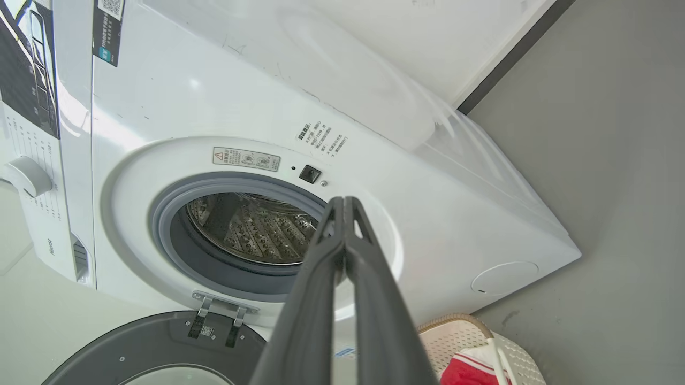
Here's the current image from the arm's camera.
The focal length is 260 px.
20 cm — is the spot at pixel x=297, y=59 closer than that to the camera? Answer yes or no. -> No.
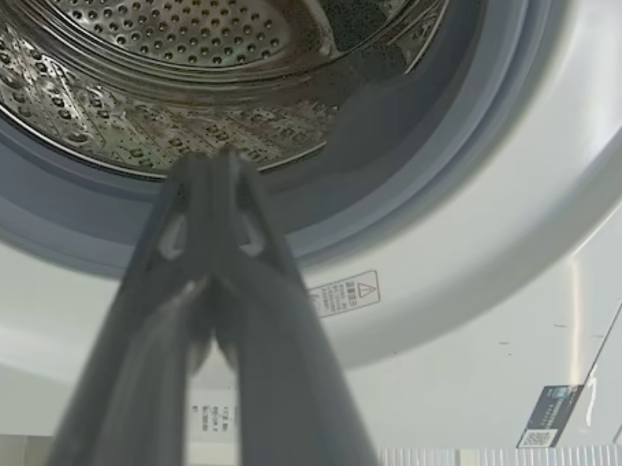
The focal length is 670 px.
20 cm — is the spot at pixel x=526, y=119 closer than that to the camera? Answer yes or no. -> No.
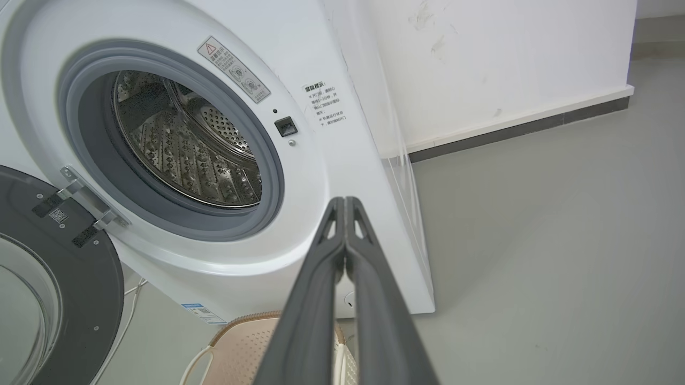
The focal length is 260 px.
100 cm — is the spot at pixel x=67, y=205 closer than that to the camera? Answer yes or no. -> Yes.
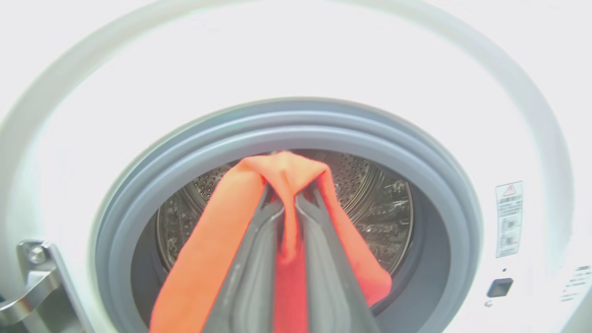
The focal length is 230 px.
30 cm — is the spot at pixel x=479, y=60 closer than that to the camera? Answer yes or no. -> Yes.
